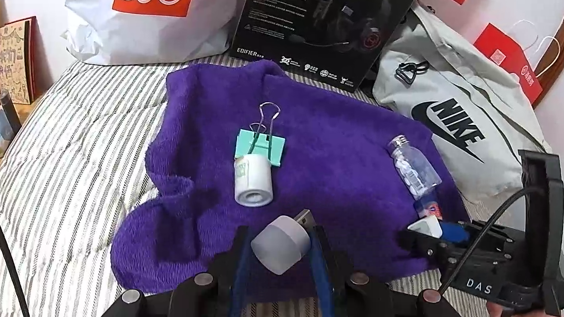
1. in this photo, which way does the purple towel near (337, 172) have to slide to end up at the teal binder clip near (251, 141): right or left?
Left.
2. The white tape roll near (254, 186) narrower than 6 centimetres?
Yes.
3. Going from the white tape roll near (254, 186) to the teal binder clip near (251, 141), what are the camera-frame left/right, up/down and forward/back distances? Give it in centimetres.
Left by 0.6 centimetres, up by 3.6 centimetres and forward by 3.8 centimetres.
